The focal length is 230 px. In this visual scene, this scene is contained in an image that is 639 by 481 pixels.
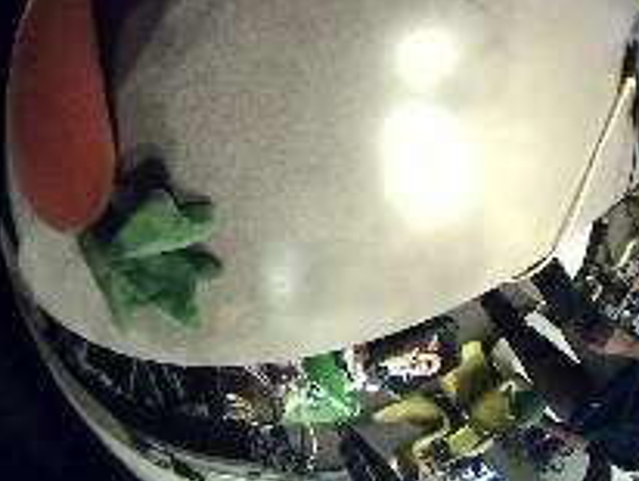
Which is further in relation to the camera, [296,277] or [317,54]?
[296,277]

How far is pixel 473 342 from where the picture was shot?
165.9 centimetres

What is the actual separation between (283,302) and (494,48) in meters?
0.185

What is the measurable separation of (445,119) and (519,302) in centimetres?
232.5

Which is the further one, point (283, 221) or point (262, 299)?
point (262, 299)

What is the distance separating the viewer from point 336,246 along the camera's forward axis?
12.4cm

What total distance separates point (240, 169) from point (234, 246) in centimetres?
3.8

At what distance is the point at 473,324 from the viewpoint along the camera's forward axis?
1.505 meters

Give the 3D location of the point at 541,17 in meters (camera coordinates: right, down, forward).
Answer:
(0.128, -0.133, 0.050)

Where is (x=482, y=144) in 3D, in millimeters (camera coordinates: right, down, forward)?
(89, -50, 100)

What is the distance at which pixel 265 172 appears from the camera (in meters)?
0.099

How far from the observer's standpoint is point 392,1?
0.195 feet

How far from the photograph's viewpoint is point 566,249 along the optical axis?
0.795 meters

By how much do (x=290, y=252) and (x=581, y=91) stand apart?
25.6 cm

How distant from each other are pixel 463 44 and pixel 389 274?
13.6 cm

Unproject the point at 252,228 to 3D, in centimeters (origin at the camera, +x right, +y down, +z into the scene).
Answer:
(-3.1, -0.5, 11.3)

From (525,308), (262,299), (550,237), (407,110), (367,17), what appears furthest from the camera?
(525,308)

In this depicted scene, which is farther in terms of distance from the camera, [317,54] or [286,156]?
[286,156]

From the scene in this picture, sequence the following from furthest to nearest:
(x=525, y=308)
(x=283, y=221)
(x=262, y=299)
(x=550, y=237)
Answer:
(x=525, y=308) > (x=550, y=237) > (x=262, y=299) > (x=283, y=221)

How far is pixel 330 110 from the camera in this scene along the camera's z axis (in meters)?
0.086

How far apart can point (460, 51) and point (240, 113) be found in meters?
0.106

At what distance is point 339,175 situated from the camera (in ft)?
0.337

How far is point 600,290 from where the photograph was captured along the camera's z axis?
1215 millimetres
